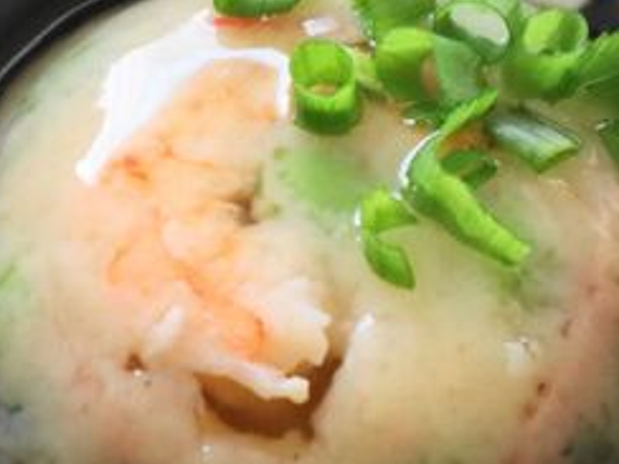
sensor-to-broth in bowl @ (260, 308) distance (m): 0.25
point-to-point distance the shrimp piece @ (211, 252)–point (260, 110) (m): 0.02
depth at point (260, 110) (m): 0.26
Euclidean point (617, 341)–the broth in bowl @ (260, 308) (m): 0.04
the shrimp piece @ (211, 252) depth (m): 0.25
